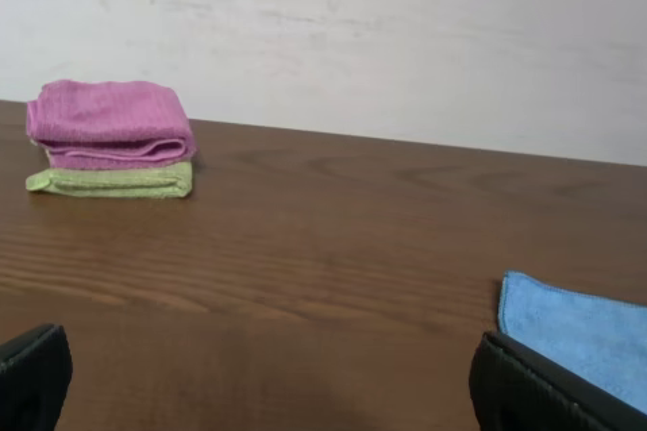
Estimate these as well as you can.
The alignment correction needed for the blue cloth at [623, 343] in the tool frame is 274 millimeters right and 177 millimeters down.
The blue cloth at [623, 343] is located 373 millimeters from the end effector's fingertips.
